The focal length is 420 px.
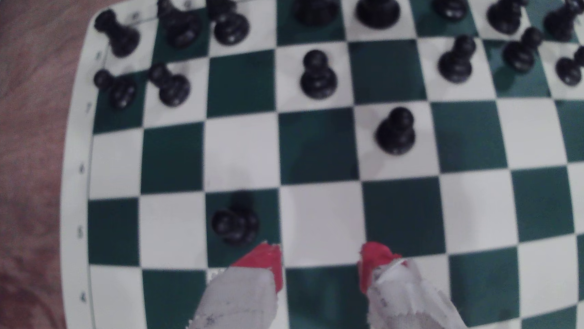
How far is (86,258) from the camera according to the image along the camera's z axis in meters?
0.202

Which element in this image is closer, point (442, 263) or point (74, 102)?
point (442, 263)

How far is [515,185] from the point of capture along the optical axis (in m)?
0.180

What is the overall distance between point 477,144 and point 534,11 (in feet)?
0.342

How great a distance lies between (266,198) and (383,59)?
9.2 cm

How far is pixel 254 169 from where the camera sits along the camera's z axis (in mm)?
201

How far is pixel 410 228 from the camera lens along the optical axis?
183 mm

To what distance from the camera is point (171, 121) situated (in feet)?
0.704

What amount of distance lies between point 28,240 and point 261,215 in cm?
16.1

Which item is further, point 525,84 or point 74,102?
point 74,102

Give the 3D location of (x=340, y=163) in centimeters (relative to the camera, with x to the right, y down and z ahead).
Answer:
(2.2, 0.0, 19.6)

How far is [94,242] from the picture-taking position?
0.203 meters

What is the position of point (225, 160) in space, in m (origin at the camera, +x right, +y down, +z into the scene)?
(-0.033, -0.002, 0.204)

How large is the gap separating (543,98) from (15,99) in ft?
1.167

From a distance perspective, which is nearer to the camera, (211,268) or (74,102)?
(211,268)

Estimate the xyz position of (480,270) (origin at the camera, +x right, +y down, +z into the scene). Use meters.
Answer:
(0.086, 0.049, 0.173)

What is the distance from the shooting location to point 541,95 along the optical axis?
18.9 centimetres

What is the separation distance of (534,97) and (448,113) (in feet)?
0.174

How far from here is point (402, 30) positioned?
0.210 meters

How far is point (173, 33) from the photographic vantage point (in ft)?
0.705

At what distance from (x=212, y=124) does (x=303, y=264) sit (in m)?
0.083
